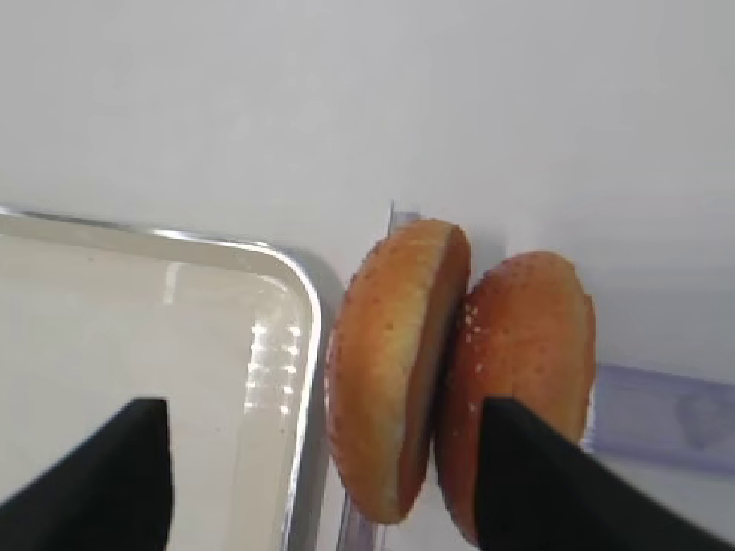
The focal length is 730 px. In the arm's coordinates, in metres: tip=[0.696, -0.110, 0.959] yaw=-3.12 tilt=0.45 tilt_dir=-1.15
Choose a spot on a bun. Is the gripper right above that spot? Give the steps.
Bun: at (402, 299)
Spot straight below the gripper: (367, 403)
Offset right in the picture ≈ 0.009 m
Offset up in the picture ≈ 0.027 m
Picture right, in the arm's axes = (cos(yaw), sin(yaw)) = (cos(-3.12), sin(-3.12)) = (-1.000, -0.022)
Picture up, in the arm's axes = (-sin(yaw), cos(yaw)) = (0.022, -1.000)
Move = offset right · picture right + offset up · picture up = 0.009 · (-1.000, -0.022) + 0.027 · (0.022, -1.000) = (-0.008, -0.027) m
Goal = tip + move = (0.696, -0.110) + (-0.008, -0.027) = (0.688, -0.137) m
Distance to move = √((-0.008)² + (-0.027)²) = 0.028 m
Lined up (within 0.02 m)? 0.028 ≥ 0.02, so no
